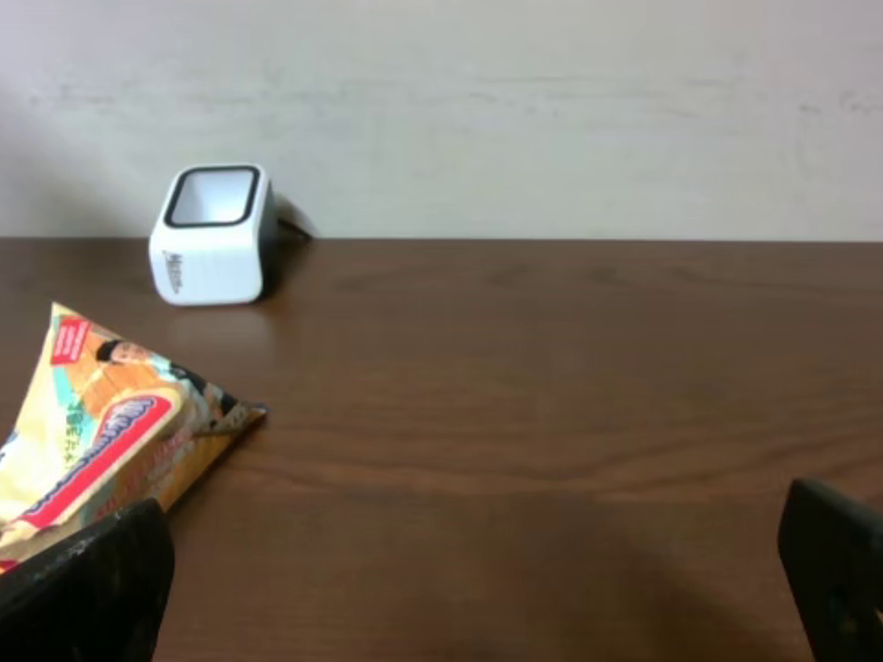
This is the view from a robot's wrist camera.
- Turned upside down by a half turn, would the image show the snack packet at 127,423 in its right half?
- yes
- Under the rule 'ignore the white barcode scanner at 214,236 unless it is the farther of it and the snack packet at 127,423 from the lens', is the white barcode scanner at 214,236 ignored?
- no
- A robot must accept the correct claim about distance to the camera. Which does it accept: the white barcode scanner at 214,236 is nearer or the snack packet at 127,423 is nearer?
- the snack packet is nearer
